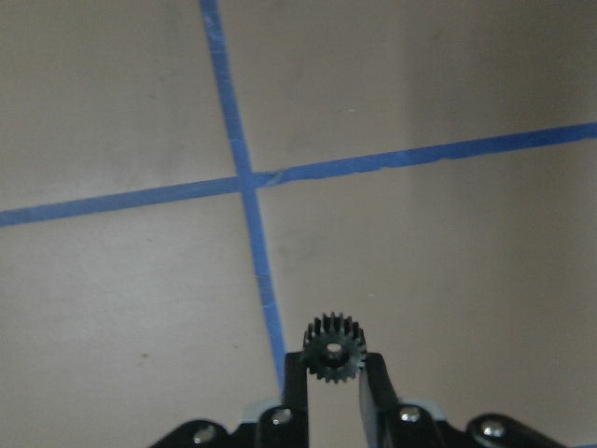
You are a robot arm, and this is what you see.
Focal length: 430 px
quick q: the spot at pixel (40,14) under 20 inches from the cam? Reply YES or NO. YES.
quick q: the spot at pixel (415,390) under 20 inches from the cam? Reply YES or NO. YES.
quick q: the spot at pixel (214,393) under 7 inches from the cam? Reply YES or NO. NO.
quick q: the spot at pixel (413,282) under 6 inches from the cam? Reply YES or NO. NO.
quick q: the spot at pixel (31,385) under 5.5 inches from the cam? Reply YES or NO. NO.
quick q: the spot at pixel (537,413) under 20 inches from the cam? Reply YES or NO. YES.
